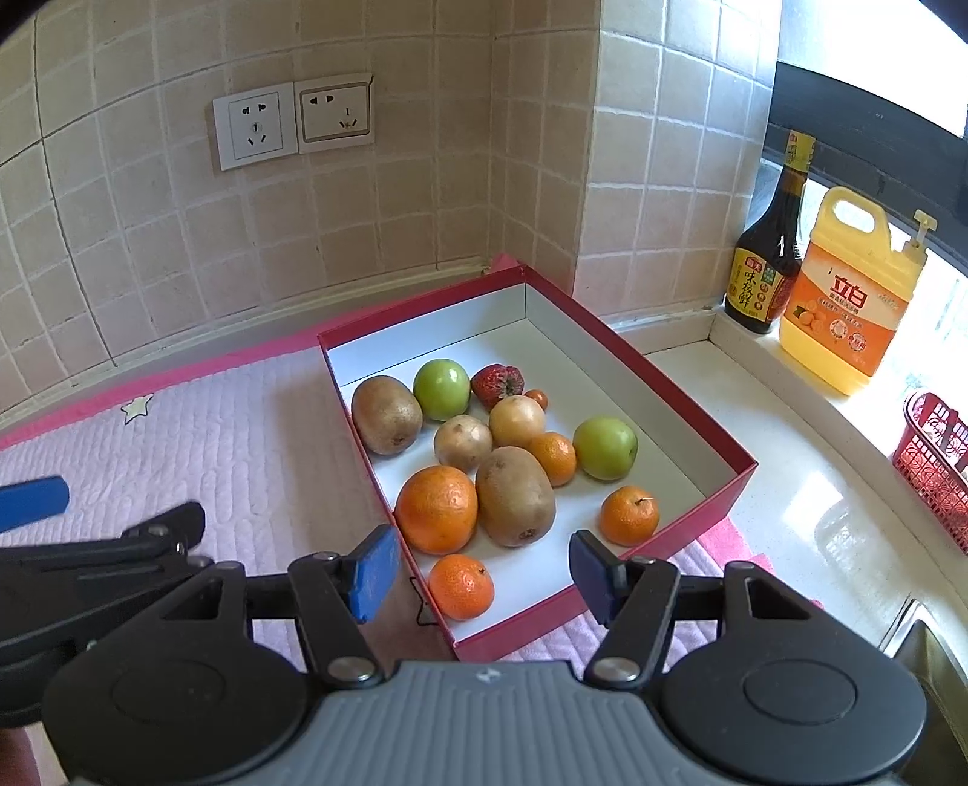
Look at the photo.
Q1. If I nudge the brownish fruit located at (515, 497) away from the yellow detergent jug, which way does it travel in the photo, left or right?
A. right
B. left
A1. B

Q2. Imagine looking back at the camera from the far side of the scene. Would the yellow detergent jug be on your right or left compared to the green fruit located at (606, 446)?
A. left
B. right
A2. A

